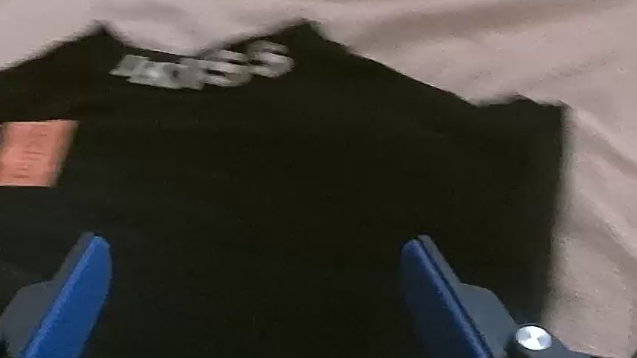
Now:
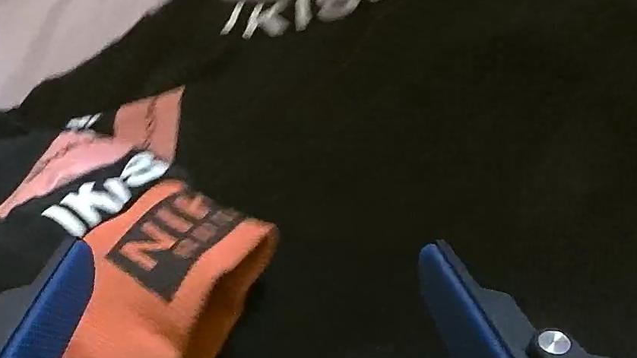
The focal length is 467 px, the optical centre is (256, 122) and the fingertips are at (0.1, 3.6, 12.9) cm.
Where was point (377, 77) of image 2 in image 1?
[243, 147]
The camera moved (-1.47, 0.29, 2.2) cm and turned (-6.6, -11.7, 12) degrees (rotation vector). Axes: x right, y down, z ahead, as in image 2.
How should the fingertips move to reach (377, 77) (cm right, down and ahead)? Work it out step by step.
Match in image 1: (243, 147)
Lens distortion: too large to triangulate
Depth by eye ≈ 18.9 cm
Right of the camera = (x − centre x) × depth ÷ focal length = (377 − 256) × 18.9 ÷ 467 = 4.9 cm
Down from the camera = (y − centre y) × depth ÷ focal length = (77 − 122) × 18.9 ÷ 467 = -1.8 cm
Offset = (right, down, depth) − fingertips = (4.9, -1.8, 18.9) − (0.1, 3.6, 12.9) = (4.8, -5.4, 6.0) cm
Between the fingers? no
